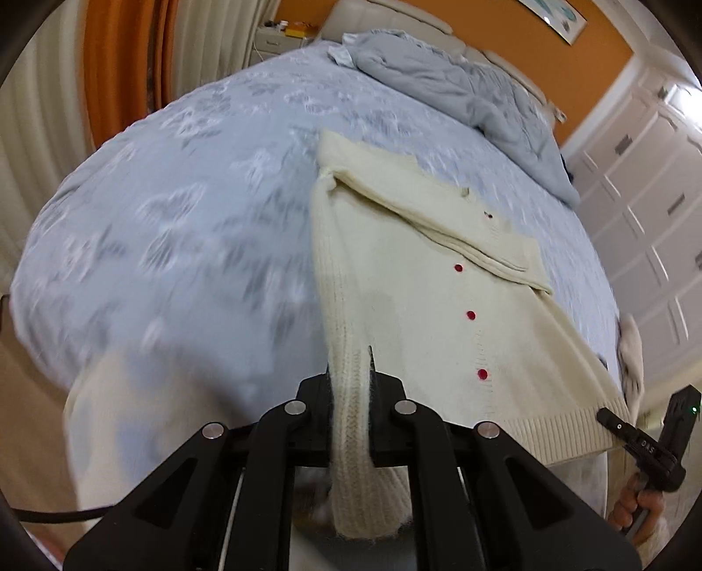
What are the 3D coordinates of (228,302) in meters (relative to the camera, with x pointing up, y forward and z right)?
(-0.017, 0.244, -0.119)

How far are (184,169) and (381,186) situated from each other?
0.28 m

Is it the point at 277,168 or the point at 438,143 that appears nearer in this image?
the point at 277,168

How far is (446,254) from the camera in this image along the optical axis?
352 mm

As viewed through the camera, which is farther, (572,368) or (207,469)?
(572,368)

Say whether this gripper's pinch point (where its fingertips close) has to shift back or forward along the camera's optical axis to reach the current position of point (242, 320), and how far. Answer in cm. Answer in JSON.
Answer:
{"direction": "forward", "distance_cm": 11.1}

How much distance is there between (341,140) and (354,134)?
15.1 centimetres

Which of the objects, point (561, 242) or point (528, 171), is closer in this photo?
point (561, 242)

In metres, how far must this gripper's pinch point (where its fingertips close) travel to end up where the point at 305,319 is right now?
0.14

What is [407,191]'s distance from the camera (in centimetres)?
36.6

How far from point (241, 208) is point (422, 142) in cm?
53.5

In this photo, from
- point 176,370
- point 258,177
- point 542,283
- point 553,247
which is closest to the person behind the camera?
point 176,370

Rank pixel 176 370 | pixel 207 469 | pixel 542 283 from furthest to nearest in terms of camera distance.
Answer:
pixel 542 283 > pixel 176 370 > pixel 207 469

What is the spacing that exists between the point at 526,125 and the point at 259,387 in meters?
1.81

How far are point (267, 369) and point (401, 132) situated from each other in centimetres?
64.0

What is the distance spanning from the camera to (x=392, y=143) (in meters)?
0.55

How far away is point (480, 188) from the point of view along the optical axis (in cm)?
61.0

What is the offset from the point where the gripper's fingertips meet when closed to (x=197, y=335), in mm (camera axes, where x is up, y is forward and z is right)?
(-12, 86, -140)

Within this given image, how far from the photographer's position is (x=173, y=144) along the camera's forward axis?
0.32 metres

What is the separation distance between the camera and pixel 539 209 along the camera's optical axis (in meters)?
0.78

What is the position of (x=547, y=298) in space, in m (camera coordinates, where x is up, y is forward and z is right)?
(-0.024, 0.400, 0.363)

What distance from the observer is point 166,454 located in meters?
0.15

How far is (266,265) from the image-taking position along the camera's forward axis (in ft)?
0.92

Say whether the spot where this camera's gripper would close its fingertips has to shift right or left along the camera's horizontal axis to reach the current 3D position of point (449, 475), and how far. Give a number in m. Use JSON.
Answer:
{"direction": "right", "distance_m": 0.026}

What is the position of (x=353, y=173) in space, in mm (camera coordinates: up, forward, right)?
(140, 319, 4)

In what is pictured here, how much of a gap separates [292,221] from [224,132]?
23.5cm

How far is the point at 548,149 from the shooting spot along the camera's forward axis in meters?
1.17
